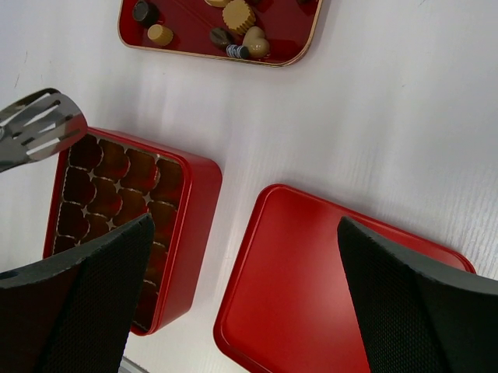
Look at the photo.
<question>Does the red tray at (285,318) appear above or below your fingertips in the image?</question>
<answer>Below.</answer>
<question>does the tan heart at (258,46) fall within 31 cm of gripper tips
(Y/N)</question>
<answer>Y.</answer>
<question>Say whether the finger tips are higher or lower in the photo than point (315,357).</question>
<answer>Higher.</answer>
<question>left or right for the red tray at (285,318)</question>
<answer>right</answer>
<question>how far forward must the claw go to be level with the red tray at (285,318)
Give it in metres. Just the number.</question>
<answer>0.007</answer>
